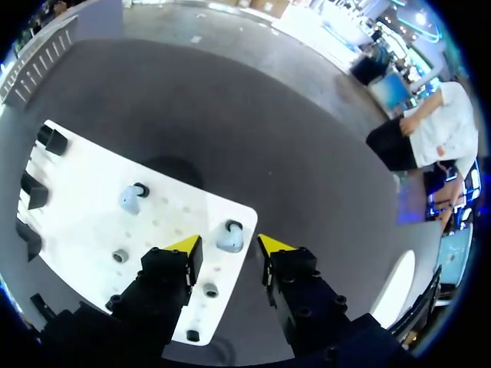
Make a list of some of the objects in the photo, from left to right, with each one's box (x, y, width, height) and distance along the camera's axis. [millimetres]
1. light blue plastic part: [119, 186, 24, 29], 87 mm
2. light blue plastic part: [216, 224, 28, 29], 100 mm

